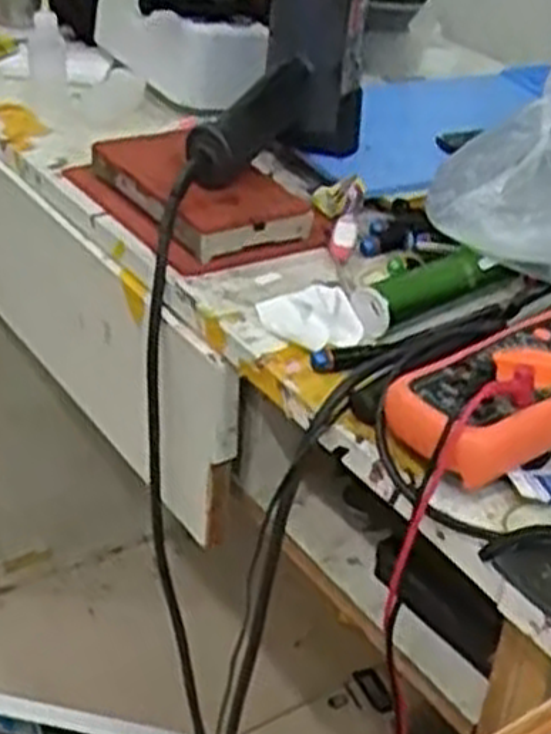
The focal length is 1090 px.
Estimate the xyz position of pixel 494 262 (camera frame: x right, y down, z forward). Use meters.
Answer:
(0.156, -0.074, 0.777)

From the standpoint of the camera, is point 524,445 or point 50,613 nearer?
point 524,445

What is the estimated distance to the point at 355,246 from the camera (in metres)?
0.821

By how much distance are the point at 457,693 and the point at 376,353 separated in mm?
219

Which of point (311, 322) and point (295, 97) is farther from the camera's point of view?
point (295, 97)

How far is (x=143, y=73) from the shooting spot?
3.460 feet

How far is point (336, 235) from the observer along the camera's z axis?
0.818 metres

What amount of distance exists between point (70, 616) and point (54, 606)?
0.091 ft

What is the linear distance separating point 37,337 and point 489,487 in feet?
3.083

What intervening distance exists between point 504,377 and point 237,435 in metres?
0.262

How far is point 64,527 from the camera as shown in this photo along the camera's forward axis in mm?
1615

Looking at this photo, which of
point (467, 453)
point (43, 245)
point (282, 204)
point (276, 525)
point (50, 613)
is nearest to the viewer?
point (467, 453)

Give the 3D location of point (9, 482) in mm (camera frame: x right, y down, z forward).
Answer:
(-374, 164, 1552)

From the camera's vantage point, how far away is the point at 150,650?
64.81 inches

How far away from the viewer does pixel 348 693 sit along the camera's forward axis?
149.0 cm

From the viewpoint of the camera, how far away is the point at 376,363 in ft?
2.171

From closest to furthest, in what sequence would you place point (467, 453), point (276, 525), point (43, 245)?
point (467, 453), point (276, 525), point (43, 245)

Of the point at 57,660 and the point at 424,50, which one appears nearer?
the point at 424,50

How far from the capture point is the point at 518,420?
0.581m

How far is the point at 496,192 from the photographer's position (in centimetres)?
76.0

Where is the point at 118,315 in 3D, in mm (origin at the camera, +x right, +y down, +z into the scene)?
(-194, -64, 1372)

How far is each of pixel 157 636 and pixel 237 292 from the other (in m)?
0.981

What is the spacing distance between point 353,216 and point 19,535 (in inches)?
37.14
